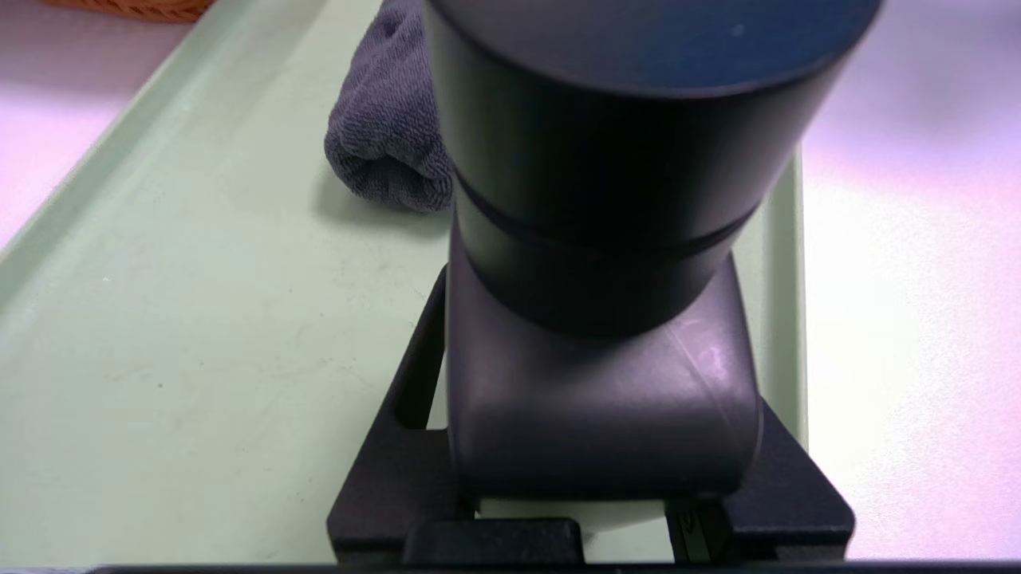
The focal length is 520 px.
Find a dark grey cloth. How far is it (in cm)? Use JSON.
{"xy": [384, 144], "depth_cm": 16.8}
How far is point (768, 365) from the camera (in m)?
0.163
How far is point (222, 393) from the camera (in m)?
0.165
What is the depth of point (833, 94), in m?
0.227
